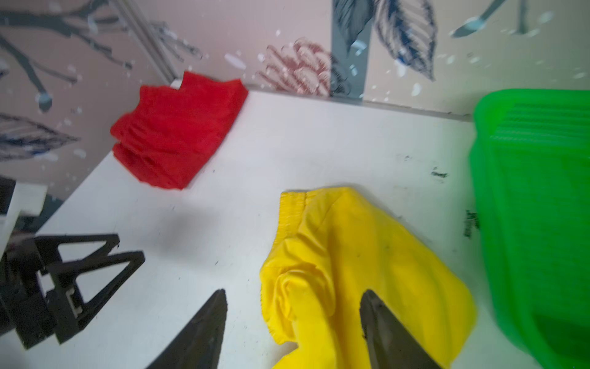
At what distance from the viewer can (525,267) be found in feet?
0.968

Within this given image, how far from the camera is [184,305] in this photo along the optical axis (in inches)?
13.36

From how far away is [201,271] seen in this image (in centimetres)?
36.3

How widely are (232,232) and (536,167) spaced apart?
1.807 feet

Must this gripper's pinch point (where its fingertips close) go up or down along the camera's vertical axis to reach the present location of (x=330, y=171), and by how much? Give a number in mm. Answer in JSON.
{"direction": "up", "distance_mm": 70}

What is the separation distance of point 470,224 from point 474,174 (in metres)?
0.086

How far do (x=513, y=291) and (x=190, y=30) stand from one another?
798mm

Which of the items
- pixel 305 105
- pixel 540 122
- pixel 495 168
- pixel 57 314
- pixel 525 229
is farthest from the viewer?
pixel 305 105

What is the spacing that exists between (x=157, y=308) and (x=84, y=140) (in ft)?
1.616

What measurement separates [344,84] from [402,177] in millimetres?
269

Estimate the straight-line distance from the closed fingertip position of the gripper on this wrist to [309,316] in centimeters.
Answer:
13.2

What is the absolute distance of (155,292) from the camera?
0.356m

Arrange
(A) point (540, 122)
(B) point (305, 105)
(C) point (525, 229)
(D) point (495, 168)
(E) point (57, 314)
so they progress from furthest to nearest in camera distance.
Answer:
(B) point (305, 105)
(A) point (540, 122)
(C) point (525, 229)
(D) point (495, 168)
(E) point (57, 314)

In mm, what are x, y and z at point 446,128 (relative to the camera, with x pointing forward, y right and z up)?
(434, 319, 103)

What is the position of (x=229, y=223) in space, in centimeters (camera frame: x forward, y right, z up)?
(40.1, -12.5, -7.6)

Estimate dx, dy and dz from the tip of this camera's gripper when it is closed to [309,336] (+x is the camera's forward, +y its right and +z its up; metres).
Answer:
(0.103, 0.016, -0.088)

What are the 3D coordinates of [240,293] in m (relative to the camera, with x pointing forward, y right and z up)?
(0.336, -0.088, -0.170)

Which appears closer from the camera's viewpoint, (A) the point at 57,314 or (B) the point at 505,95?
(A) the point at 57,314

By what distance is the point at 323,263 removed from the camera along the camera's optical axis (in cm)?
24.4

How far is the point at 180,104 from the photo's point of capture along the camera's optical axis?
54.2 cm

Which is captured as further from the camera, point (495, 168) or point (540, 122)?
point (540, 122)

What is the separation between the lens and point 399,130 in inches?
17.67

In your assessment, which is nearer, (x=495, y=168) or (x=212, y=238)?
(x=495, y=168)

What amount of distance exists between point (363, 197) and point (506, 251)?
194 millimetres

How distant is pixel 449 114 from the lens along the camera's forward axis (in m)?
0.473

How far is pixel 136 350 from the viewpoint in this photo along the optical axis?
31.8 cm

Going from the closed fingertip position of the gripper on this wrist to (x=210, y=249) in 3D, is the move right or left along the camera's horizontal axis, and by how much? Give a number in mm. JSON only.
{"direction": "left", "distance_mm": 152}
